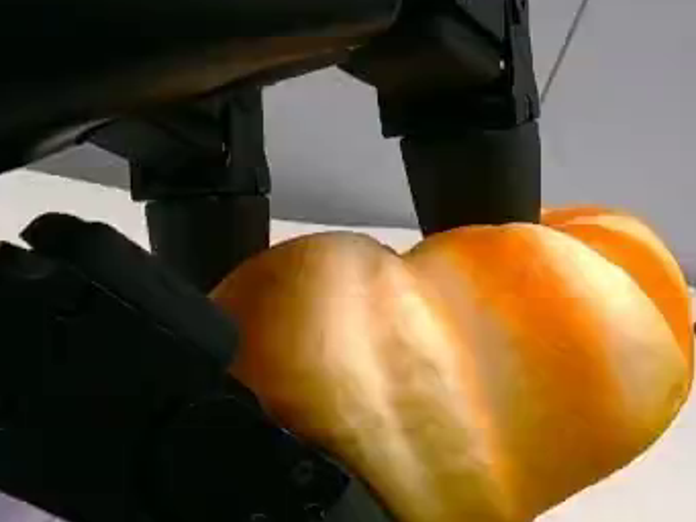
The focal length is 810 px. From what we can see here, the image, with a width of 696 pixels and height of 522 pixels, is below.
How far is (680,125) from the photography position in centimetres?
42.5

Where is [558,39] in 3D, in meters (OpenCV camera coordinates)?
(0.107, -0.113, 0.399)

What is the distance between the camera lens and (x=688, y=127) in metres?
0.426

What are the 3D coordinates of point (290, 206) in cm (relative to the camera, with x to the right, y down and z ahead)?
(-3.1, -3.0, 45.0)

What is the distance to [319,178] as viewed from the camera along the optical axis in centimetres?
44.3

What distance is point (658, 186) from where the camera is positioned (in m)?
0.447

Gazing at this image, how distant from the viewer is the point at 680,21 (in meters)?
0.394

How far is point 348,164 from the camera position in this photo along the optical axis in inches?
17.30

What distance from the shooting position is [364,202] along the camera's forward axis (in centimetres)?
45.2

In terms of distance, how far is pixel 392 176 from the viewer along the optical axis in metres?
0.444

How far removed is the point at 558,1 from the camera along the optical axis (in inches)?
15.32
